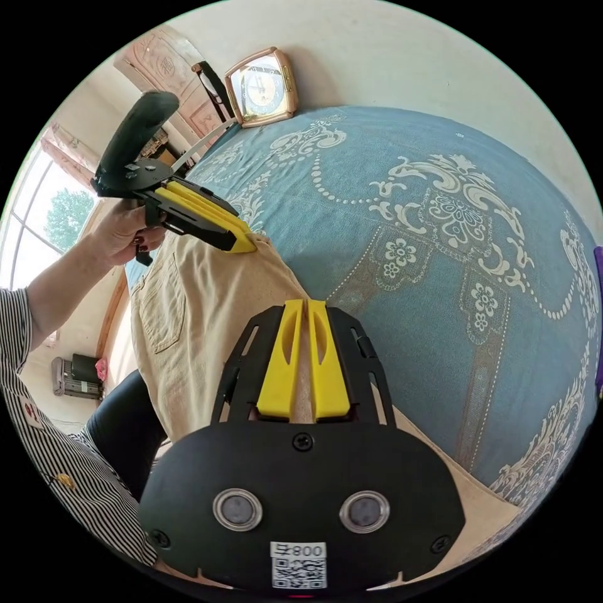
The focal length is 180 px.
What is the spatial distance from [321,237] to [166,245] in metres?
0.364

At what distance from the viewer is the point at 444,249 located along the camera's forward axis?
157mm

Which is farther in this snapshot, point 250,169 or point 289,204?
point 250,169

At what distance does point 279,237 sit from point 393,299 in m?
0.175

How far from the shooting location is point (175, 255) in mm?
286

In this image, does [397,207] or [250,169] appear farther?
[250,169]

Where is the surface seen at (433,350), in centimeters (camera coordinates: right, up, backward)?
(12.1, -4.0, -13.4)

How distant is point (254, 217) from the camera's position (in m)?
0.278

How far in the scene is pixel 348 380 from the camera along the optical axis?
0.227ft

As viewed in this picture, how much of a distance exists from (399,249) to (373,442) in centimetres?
19.2

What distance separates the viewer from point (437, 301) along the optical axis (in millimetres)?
146

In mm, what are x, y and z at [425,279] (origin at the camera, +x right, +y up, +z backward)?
(127, 29, -156)

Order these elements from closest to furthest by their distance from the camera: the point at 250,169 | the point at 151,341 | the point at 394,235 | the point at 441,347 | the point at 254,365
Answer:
the point at 254,365, the point at 441,347, the point at 394,235, the point at 151,341, the point at 250,169

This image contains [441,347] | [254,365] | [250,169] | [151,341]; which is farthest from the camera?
[250,169]

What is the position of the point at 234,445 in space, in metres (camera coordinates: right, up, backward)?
(-0.021, -0.042, -0.042)

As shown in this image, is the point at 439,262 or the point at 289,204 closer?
the point at 439,262

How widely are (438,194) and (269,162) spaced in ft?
1.214

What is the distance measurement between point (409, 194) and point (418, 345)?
0.671 ft

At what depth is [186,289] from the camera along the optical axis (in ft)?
0.785

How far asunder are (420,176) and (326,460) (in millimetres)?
341

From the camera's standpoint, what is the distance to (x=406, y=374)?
13.8 centimetres

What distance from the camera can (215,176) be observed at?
1.412 feet

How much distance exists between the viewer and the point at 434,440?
10.6cm
